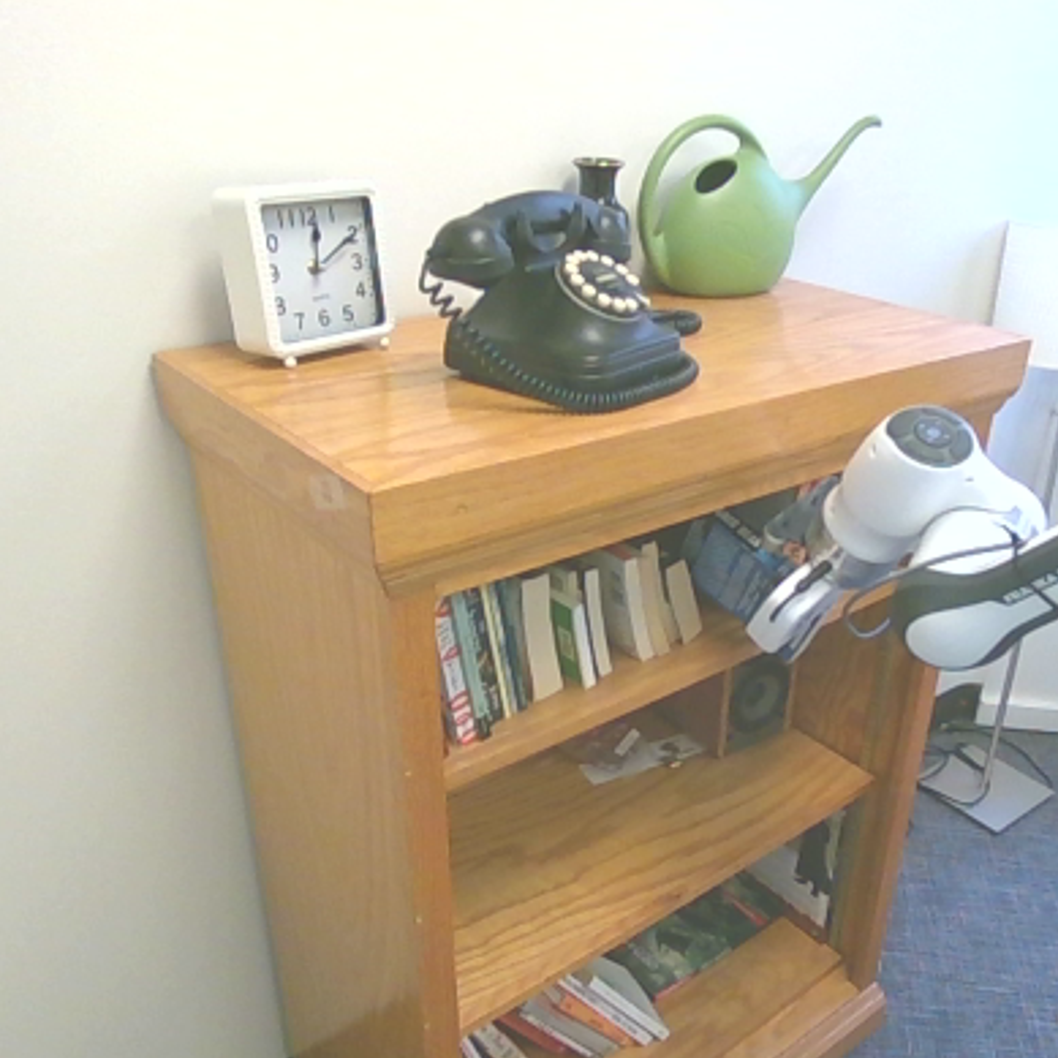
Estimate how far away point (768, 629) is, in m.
1.007
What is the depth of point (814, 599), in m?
0.985
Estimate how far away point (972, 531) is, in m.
0.877
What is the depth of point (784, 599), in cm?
96.8
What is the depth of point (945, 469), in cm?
85.9
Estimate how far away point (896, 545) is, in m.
0.941
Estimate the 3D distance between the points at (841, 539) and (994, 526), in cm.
13.2
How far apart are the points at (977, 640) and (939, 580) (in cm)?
5.5
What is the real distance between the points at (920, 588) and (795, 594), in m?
0.138
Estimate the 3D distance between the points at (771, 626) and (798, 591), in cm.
5.3
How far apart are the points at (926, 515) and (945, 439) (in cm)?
6.6
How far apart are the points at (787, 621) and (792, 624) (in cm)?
0.6
